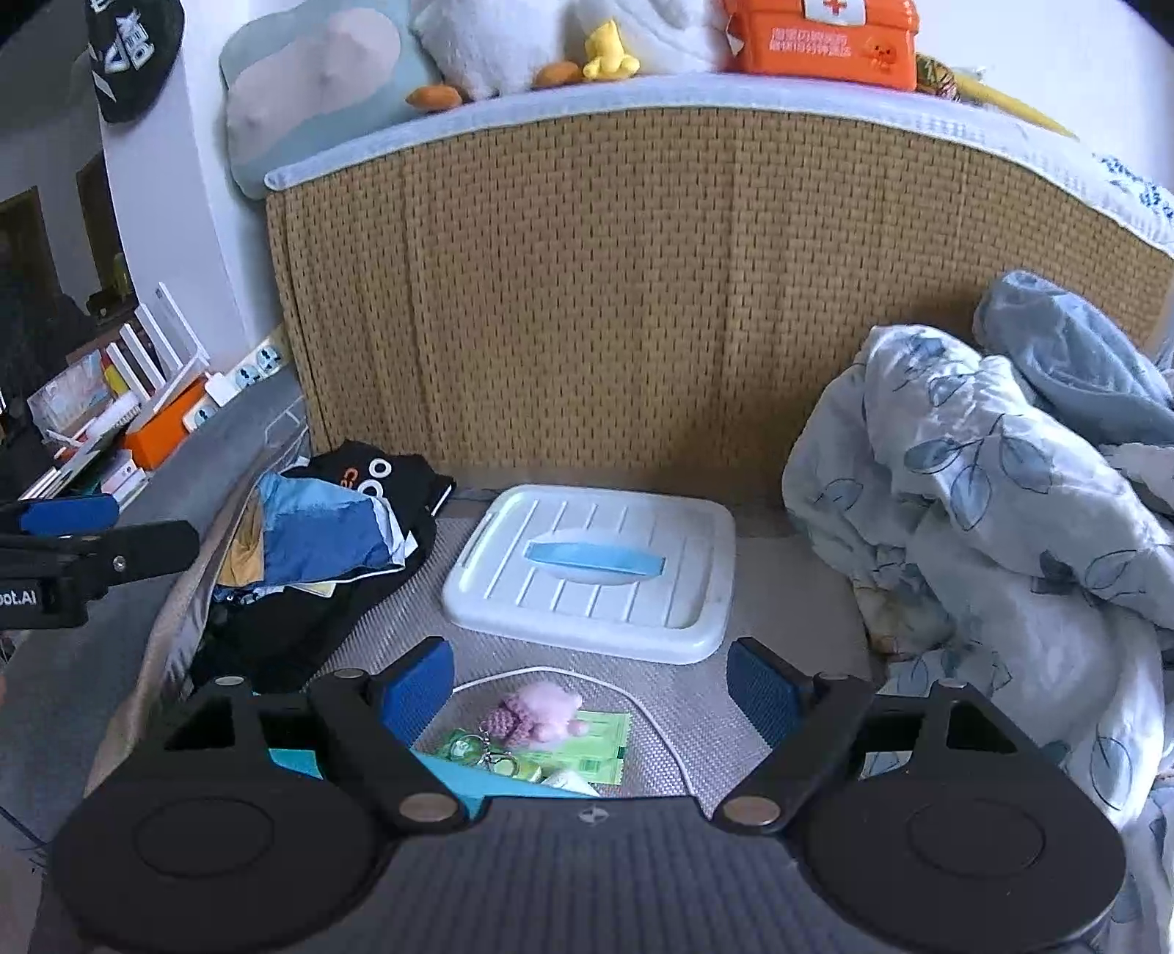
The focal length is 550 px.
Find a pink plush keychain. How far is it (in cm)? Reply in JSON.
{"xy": [536, 717], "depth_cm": 36.2}
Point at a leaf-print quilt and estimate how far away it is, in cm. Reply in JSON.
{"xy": [1000, 558], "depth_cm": 25.5}
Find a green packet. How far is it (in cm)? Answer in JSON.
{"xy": [596, 753], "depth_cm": 37.8}
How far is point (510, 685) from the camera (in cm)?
43.5
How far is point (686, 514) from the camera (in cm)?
55.4
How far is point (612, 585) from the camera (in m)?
0.49
